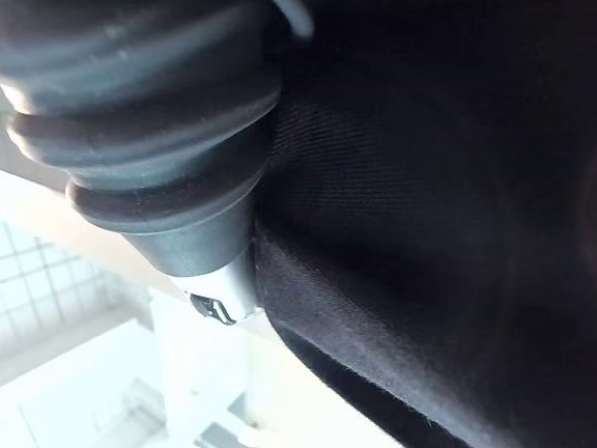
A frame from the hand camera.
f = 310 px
Let me know the depth of point (235, 228).
A: 3.3 cm
B: 6.5 cm
C: 1.7 cm
D: 0.8 cm
Answer: B
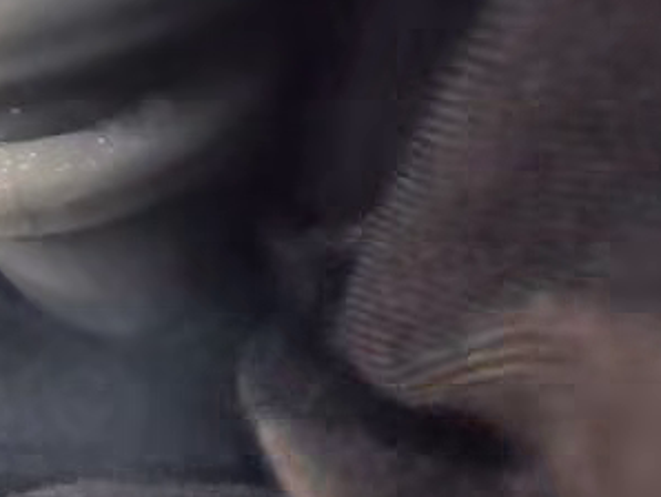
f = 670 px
Let me know the depth of point (608, 242).
A: 5.7 cm
B: 3.2 cm
C: 10.1 cm
D: 18.0 cm
Answer: A
